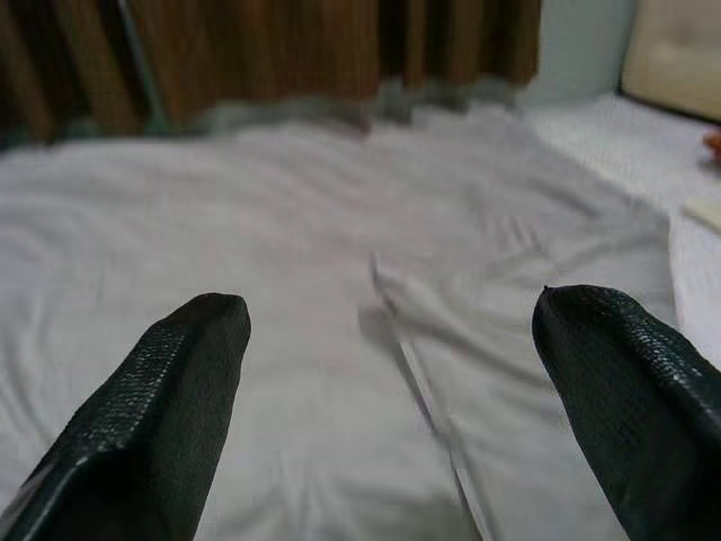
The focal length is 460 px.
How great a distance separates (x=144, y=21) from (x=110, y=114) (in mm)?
202

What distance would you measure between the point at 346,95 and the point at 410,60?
181 millimetres

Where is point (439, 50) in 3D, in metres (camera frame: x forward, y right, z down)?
(1.110, 0.184, -0.538)

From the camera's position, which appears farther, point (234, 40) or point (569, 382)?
point (234, 40)

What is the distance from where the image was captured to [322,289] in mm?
611

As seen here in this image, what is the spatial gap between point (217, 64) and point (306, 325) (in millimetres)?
765

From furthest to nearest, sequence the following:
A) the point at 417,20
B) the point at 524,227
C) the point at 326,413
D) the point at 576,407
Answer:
the point at 417,20 > the point at 524,227 > the point at 326,413 > the point at 576,407

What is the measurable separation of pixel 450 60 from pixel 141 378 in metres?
1.183

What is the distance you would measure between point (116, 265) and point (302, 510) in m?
0.463

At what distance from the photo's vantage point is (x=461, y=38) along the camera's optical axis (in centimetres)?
106.0

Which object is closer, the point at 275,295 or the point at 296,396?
the point at 296,396

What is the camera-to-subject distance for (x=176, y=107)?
97.2cm

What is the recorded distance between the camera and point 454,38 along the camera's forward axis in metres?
1.062

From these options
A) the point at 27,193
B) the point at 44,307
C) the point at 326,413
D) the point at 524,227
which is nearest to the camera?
the point at 326,413

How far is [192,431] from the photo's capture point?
0.071m

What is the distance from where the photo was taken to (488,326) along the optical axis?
48.8cm

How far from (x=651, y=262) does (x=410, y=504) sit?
1.441 ft

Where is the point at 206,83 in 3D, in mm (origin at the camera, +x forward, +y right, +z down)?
(1029, -357, -422)

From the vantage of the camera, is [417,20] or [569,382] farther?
[417,20]

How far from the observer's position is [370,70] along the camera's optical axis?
3.286 feet

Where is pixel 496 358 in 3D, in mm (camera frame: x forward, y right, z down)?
(438, 126, 85)

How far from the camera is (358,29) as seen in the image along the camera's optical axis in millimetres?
945

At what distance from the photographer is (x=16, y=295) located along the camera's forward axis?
60.1cm
